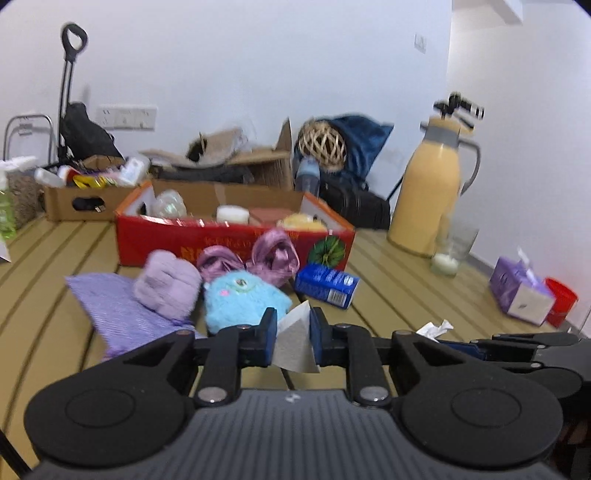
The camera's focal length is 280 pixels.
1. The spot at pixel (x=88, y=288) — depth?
Roughly 198 millimetres.
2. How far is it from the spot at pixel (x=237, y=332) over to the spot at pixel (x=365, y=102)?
The distance is about 1252 millimetres.
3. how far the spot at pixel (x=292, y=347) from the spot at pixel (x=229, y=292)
Straight line: 124 millimetres.
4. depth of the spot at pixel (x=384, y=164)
1256 millimetres or so.
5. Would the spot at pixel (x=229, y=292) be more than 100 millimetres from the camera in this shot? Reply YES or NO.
YES
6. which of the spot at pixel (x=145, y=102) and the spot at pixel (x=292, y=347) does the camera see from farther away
The spot at pixel (x=145, y=102) is deeper.
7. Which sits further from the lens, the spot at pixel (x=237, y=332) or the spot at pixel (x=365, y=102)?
The spot at pixel (x=365, y=102) is farther.
